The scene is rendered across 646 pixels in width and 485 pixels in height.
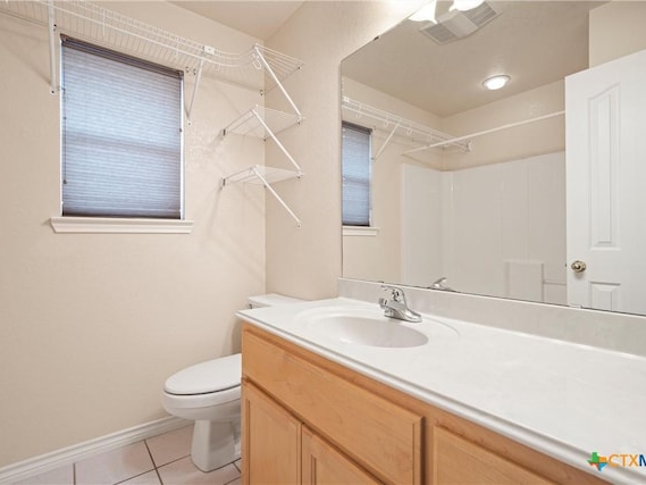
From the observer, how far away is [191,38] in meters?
1.97

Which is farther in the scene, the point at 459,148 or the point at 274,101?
the point at 274,101

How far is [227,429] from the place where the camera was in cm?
164

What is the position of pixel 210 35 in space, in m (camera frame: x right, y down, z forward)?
(-0.72, -1.31, 2.03)

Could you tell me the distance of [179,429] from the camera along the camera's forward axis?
1.92 m

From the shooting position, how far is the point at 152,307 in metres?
1.86

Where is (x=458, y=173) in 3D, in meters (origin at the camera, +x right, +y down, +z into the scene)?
(0.51, -0.26, 1.21)

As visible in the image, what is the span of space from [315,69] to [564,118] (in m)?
1.32

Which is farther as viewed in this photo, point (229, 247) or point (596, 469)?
point (229, 247)

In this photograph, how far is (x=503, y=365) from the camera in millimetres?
728

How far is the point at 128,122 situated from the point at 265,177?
0.82m

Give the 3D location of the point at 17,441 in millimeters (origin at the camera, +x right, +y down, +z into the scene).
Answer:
(-1430, 930, 1494)

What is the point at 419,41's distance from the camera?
1.33 metres

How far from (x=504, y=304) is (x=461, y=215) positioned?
36 centimetres

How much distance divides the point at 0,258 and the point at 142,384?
3.06 ft

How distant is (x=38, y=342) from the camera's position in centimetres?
155

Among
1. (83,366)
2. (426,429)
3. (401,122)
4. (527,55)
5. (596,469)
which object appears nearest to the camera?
(596,469)

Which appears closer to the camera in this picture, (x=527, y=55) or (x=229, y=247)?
(x=527, y=55)

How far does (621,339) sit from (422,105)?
1.01m

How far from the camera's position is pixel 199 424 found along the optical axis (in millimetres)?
1623

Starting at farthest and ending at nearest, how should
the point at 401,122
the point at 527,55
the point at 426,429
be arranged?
the point at 401,122
the point at 527,55
the point at 426,429

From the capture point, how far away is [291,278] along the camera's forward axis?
6.69 feet

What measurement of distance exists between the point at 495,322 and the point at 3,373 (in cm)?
211
